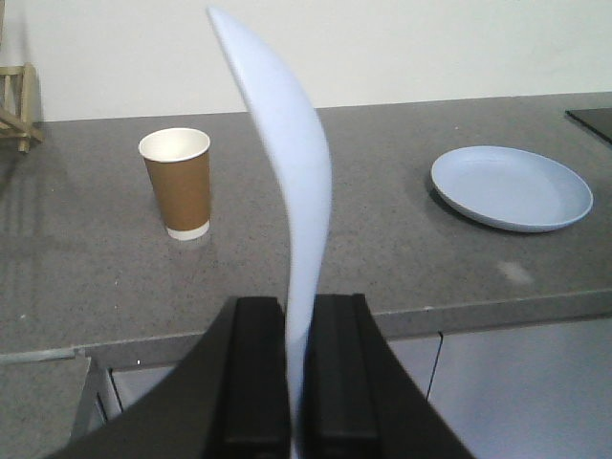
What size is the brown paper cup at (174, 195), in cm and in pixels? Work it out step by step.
Physical size ≈ 14.6 cm
Edges: (174, 128), (174, 237)
Size in pixels = 237 - 128 = 109 px
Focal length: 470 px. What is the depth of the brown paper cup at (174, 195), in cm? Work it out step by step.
Distance from the camera = focal length * physical size / size in pixels = 470 * 14.6 / 109 = 63.0 cm
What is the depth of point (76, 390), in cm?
46.3
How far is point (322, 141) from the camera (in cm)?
10.8
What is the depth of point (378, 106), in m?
1.023
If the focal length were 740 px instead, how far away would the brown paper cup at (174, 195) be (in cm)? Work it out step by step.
Distance from the camera = focal length * physical size / size in pixels = 740 * 14.6 / 109 = 99.1 cm
